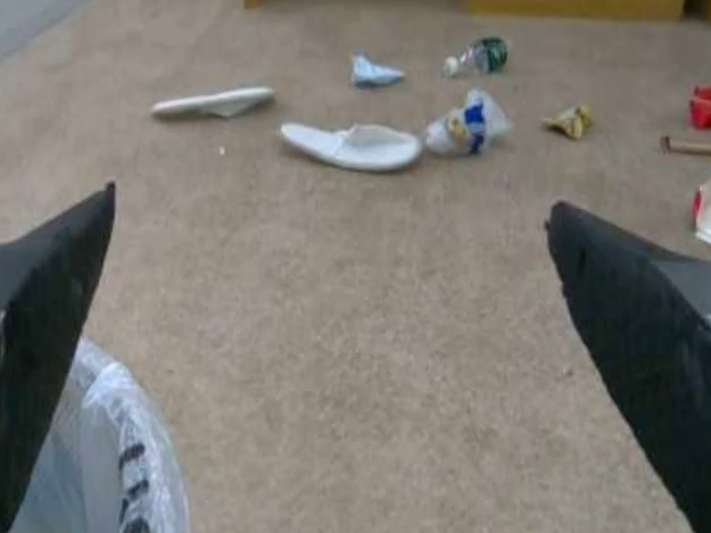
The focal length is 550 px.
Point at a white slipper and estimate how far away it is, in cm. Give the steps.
Position in the image: (371, 148)
Endpoints: (294, 147), (421, 149)
Size in pixels = √((421 - 294)² + (149 - 147)²) = 127 px
Actual size ≈ 22.7 cm
Depth = focal length · actual size / size in pixels = 550 · 22.7 / 127 = 98.3 cm
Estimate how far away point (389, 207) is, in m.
0.901
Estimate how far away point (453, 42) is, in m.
1.449
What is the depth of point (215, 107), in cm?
114.7
